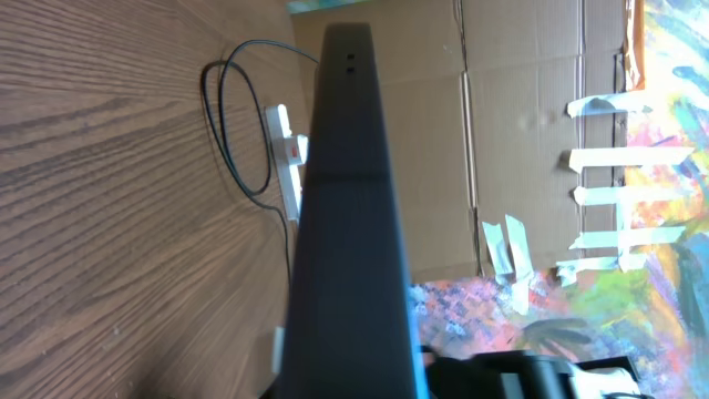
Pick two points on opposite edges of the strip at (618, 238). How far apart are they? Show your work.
Physical span ≈ 31.2 cm
Opposite edges: (575, 241), (680, 235)
Span in the image = √((680 − 575)² + (241 − 235)²) = 105 px
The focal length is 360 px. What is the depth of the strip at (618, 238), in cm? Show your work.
Depth = focal length × physical span / span in the image = 360 × 31.2 / 105 = 107.0 cm
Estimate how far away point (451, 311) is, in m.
1.153
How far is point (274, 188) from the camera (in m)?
0.601
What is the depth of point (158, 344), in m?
0.268
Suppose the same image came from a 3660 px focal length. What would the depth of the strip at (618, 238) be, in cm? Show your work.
Depth = focal length × physical span / span in the image = 3660 × 31.2 / 105 = 1087.5 cm
